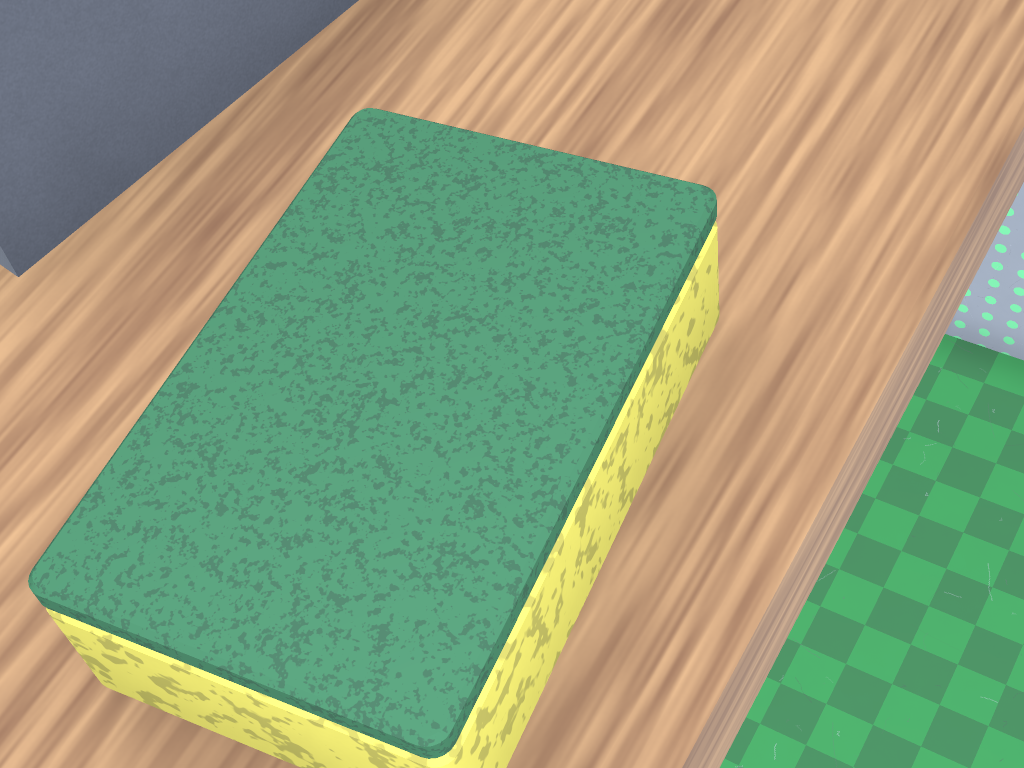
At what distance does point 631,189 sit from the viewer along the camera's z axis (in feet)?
0.856

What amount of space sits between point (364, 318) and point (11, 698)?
0.087 m

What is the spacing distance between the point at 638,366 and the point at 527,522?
0.113 ft

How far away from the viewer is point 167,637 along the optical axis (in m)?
0.219

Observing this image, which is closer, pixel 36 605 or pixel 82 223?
pixel 36 605

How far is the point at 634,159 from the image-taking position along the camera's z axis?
0.313 m

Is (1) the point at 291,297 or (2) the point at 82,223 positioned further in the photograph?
(2) the point at 82,223

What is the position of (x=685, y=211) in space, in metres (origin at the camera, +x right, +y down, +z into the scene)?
(0.029, -0.029, 0.256)

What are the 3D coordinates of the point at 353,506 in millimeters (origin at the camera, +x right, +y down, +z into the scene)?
(-24, 18, 228)

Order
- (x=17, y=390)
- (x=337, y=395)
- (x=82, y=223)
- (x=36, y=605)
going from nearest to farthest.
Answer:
1. (x=337, y=395)
2. (x=36, y=605)
3. (x=17, y=390)
4. (x=82, y=223)

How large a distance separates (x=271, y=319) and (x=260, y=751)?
70 mm

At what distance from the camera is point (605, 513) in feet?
0.810

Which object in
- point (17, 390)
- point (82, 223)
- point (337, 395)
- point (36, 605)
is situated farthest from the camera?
point (82, 223)

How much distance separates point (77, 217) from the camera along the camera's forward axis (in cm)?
31.9

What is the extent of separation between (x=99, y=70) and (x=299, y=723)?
0.150 metres

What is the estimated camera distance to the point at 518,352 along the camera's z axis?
9.54 inches

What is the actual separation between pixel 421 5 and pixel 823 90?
0.096 meters

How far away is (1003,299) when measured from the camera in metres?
1.321

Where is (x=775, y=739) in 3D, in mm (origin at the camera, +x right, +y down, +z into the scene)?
(205, 276, 1179)

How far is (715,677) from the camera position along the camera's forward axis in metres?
0.242

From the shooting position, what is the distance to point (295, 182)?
1.054ft

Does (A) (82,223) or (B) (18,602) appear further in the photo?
(A) (82,223)

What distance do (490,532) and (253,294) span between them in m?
0.065
